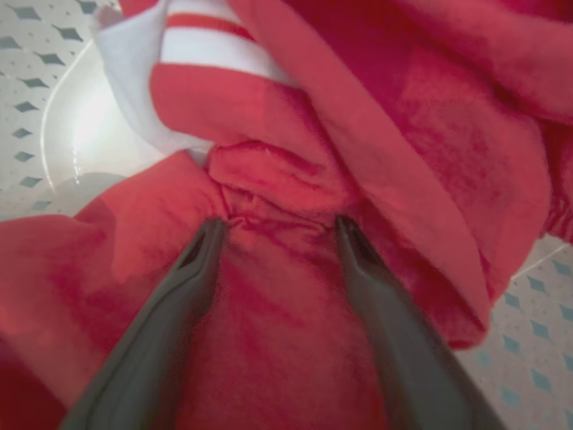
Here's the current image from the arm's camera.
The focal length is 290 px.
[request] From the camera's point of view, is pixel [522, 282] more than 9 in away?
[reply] No
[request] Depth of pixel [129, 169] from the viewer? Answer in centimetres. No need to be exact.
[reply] 14 cm
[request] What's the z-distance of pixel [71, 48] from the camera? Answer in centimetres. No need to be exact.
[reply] 10 cm
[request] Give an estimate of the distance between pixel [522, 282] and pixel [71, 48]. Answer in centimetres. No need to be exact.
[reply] 20 cm
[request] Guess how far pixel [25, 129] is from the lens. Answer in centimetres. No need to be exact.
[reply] 11 cm
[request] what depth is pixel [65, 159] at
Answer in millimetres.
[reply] 133 mm
